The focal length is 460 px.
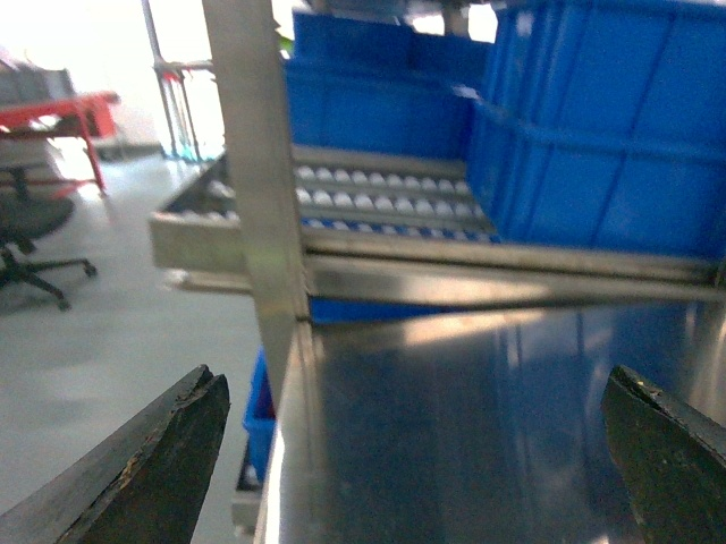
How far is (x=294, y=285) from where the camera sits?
0.560 metres

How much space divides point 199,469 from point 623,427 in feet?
0.281

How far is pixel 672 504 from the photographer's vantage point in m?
0.079

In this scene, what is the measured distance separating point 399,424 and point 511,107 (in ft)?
1.622

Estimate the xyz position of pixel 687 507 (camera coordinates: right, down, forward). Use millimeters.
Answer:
(52, 38, 75)

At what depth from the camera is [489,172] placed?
761mm

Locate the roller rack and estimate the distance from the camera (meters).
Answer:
[374, 187], 0.904 meters

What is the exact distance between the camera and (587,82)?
570mm

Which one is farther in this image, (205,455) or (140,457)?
(205,455)

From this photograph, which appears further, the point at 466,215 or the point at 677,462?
the point at 466,215

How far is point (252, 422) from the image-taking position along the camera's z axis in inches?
32.06

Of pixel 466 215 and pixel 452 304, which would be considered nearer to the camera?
pixel 452 304

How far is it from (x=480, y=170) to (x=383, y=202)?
0.183 meters

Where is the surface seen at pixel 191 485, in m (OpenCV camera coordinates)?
(-0.034, 0.038, 0.085)

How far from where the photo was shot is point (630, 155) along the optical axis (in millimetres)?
605

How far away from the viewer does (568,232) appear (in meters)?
0.662

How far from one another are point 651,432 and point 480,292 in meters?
0.530

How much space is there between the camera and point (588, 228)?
659mm
